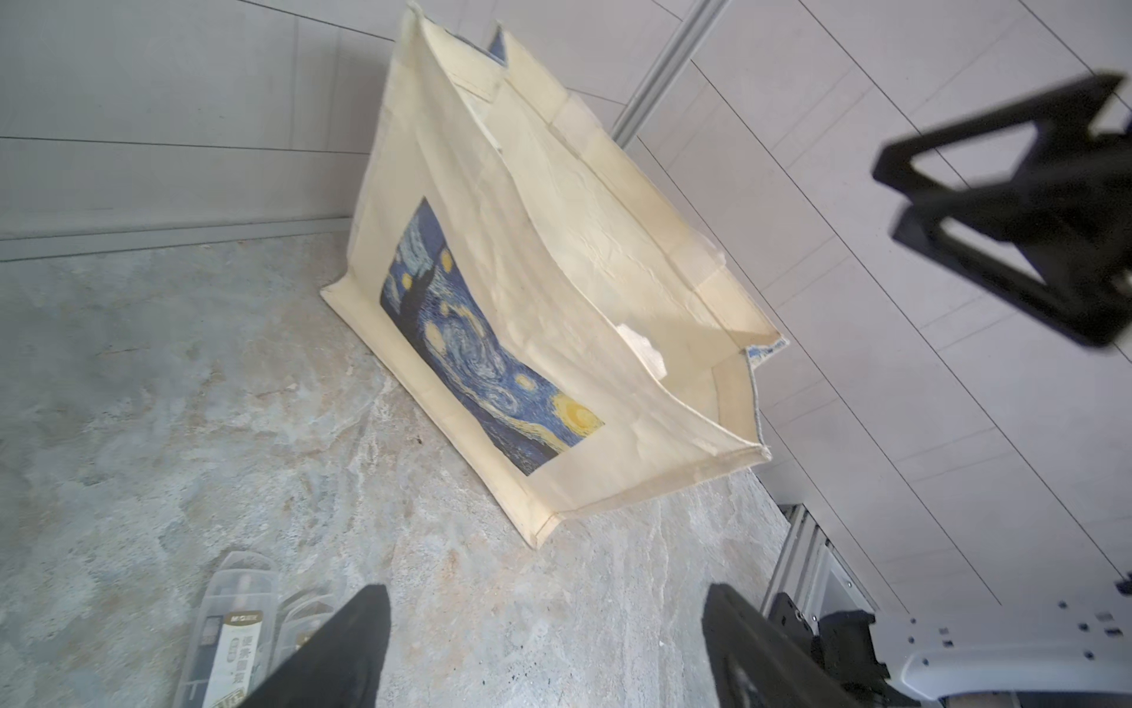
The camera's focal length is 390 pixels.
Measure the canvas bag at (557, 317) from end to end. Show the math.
Actual span ≈ 34.3 cm
Opposite edges: (382, 107), (694, 482)
Apparent span = sqrt((694 - 382)^2 + (482 - 107)^2) = 488 px
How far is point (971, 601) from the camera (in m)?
0.61
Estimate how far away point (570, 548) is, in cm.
44.6
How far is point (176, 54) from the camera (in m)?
0.32
